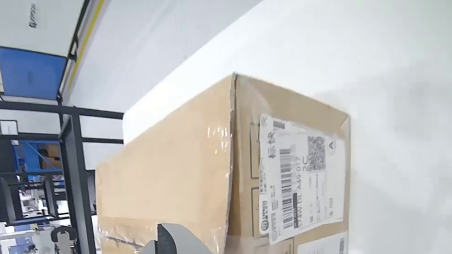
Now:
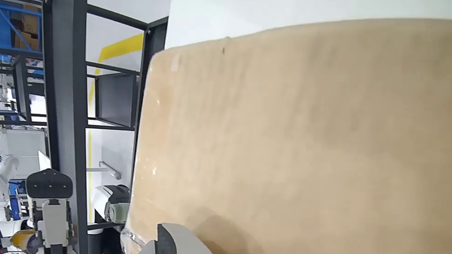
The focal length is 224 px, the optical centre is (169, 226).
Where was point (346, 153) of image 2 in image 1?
[120, 179]
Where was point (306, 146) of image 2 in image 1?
[117, 181]
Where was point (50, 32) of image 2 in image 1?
[66, 157]
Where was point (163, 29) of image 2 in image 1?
hidden
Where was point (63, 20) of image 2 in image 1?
[73, 150]
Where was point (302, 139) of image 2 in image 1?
[117, 180]
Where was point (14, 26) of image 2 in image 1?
[40, 154]
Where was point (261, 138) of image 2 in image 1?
[113, 182]
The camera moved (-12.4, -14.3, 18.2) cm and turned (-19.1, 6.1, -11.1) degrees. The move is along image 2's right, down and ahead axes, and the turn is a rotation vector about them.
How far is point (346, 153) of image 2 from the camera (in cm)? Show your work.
Match in image 1: (120, 179)
Lens distortion: too large to triangulate
Depth ≈ 6.3 cm
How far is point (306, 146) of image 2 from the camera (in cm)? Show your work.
Match in image 1: (117, 181)
Lens distortion: small
Corrected for the turn = (117, 181) rotated by (19.1, -6.1, 11.1) degrees = (101, 77)
Disparity in x = 101 - 306 = -205 px
Pixels from centre = 101 - 169 = -68 px
Depth = (focal length × move right - pixels from centre × move ahead) / disparity = (224 × (-12.4) - (-68) × 18.2) / (-205) = (-2777.6 - (-1237.6)) / (-205) = -1540 / (-205) = 7.5 cm
